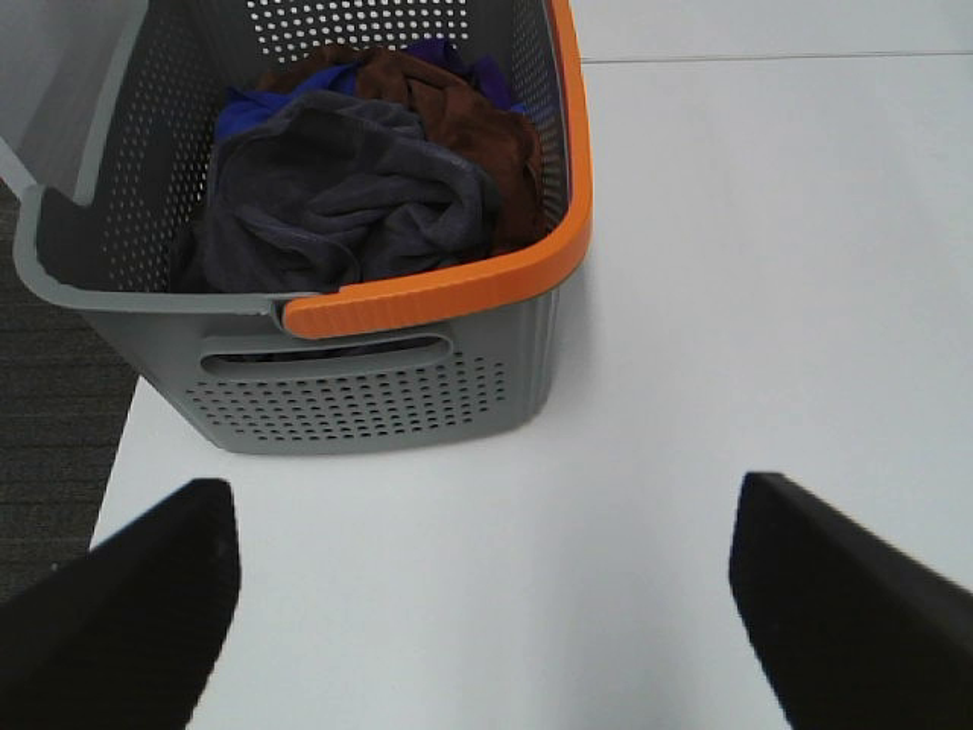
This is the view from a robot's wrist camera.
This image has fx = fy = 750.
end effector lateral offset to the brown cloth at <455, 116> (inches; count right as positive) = -0.5
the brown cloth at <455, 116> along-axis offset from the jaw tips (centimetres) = 43.5
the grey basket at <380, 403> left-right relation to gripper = left
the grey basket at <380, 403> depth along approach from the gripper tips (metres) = 0.259
